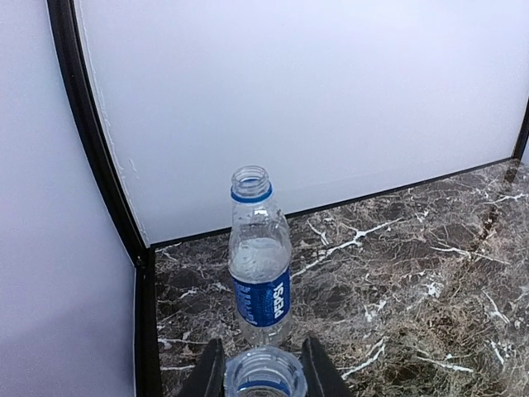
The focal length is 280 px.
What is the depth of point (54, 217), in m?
0.250
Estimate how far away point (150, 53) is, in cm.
34.3
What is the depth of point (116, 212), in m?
0.431
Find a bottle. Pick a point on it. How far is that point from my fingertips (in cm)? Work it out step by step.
Where the fingertips would meet: pixel (264, 349), depth ≈ 9.2 cm
Bottle: pixel (259, 240), depth ≈ 21.6 cm
Forward = object depth − fingertip depth = 21.6 − 9.2 = 12.4 cm
Right of the fingertips ≈ -0.1 cm
Down from the fingertips ≈ -2.3 cm
Distance = √(forward² + right² + down²) = √(12.4² + (-0.1)² + (-2.3)²) = 12.6 cm
